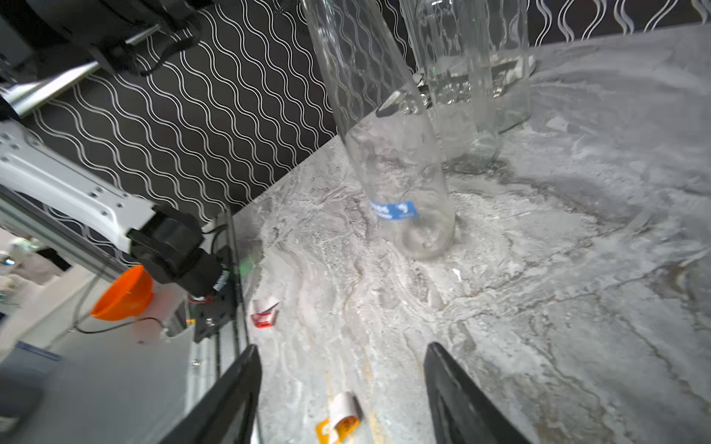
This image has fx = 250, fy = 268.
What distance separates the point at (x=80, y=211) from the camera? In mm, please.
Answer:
330 millimeters
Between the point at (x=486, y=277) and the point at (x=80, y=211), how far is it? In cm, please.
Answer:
49.9 centimeters
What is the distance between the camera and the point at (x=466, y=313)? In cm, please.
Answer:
22.4 centimeters
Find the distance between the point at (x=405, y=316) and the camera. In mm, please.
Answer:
250 millimeters
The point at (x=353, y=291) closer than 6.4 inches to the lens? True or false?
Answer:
false
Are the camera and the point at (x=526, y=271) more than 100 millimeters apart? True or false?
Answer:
true
